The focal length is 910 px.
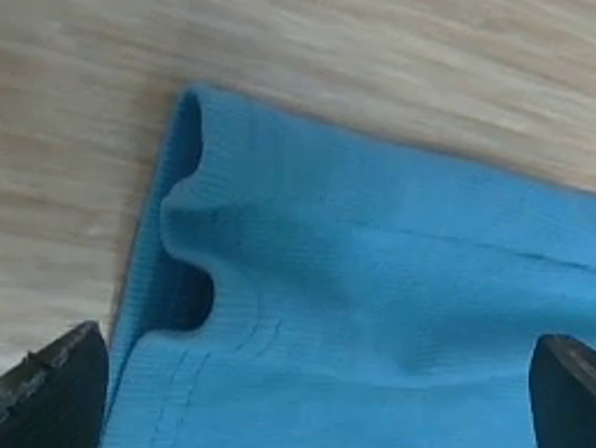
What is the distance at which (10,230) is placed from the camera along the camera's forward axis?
17.7 centimetres

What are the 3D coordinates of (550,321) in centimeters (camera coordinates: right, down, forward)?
(6.6, 2.5, 23.4)

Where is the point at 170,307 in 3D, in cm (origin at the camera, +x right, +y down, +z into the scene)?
(-2.6, 1.7, 19.1)

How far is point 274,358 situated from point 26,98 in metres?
0.073

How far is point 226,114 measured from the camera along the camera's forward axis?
18.2 centimetres

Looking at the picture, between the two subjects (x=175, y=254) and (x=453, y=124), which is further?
(x=453, y=124)

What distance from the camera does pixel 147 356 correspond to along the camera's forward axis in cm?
19.1

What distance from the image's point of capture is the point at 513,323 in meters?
0.228

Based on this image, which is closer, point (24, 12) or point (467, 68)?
point (24, 12)

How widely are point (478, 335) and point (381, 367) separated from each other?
0.098 ft

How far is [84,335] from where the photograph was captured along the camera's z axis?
0.139m

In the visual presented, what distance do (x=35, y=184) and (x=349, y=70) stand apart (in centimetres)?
7.0

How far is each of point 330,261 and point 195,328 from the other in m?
0.032

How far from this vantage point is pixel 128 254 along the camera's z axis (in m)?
0.188

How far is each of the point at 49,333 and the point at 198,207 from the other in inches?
1.54

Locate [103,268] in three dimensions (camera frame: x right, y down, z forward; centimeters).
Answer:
(-3.9, 0.9, 18.7)

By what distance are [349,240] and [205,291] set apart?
3.3 cm

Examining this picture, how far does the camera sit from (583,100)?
0.228 metres

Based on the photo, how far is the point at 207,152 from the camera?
0.591 ft

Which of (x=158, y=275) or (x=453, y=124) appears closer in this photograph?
(x=158, y=275)

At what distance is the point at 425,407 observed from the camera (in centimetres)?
22.8
